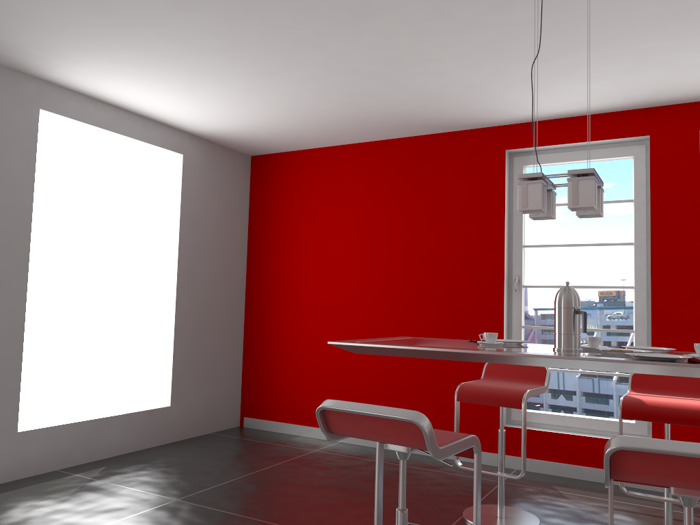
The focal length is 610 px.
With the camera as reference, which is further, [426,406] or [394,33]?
[426,406]

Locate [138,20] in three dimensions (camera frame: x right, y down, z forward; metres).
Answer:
(-1.10, -1.25, 3.14)

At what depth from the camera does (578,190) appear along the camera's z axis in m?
2.42

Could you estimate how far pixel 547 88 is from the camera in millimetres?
3919

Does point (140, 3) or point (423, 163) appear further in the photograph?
point (423, 163)

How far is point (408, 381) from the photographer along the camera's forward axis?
4939mm

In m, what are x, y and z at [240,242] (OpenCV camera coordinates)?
(-1.04, -0.19, 5.78)

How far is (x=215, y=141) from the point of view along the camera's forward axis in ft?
17.9

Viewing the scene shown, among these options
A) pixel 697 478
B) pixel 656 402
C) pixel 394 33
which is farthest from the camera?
pixel 394 33

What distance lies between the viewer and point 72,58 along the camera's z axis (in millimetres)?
3657

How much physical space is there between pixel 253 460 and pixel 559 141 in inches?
129

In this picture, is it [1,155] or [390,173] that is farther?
[390,173]

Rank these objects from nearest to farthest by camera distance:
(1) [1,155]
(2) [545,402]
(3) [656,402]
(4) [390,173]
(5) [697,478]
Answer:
(5) [697,478] < (3) [656,402] < (1) [1,155] < (2) [545,402] < (4) [390,173]

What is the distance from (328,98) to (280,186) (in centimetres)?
165

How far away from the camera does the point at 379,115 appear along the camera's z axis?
180 inches

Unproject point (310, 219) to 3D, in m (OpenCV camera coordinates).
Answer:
(-0.37, -0.39, 5.53)

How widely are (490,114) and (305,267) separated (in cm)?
211

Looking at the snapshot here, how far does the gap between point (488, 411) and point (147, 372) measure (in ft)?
9.27

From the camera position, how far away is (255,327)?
574 centimetres

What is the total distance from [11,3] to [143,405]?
3168 millimetres

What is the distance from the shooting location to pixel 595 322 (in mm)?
4397

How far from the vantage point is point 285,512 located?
3.39m

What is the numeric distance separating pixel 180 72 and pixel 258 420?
3219 millimetres
